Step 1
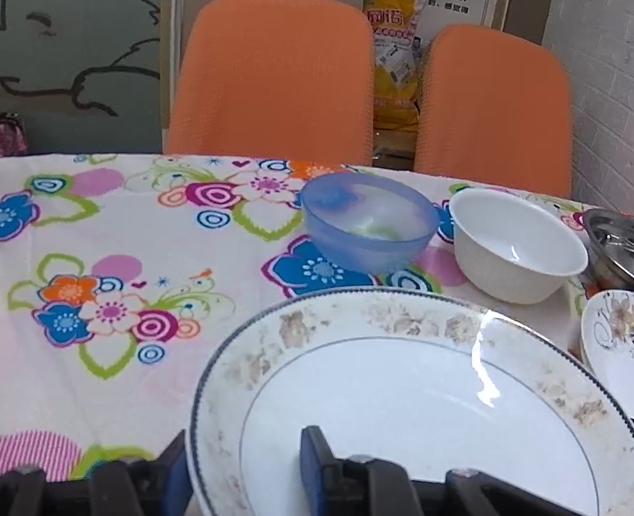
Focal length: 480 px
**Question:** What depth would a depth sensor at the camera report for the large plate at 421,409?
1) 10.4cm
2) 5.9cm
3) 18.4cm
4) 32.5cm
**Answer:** 3) 18.4cm

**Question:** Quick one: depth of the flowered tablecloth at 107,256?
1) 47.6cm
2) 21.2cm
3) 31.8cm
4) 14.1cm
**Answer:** 3) 31.8cm

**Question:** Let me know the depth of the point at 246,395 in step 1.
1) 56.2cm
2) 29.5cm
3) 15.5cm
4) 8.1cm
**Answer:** 3) 15.5cm

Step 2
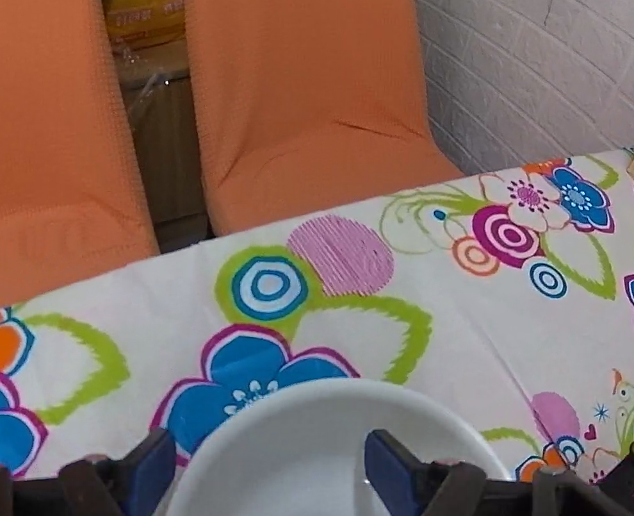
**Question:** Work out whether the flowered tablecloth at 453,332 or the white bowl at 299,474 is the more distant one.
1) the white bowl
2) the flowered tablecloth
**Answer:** 2) the flowered tablecloth

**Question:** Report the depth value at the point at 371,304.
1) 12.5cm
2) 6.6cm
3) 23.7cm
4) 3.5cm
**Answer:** 3) 23.7cm

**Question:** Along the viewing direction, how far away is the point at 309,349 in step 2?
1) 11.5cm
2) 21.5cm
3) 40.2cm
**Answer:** 2) 21.5cm

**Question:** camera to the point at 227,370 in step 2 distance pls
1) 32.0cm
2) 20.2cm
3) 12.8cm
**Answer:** 2) 20.2cm

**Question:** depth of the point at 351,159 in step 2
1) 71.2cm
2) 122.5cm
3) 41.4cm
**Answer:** 1) 71.2cm

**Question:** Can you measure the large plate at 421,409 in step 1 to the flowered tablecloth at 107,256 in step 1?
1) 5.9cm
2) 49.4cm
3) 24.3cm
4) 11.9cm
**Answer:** 3) 24.3cm

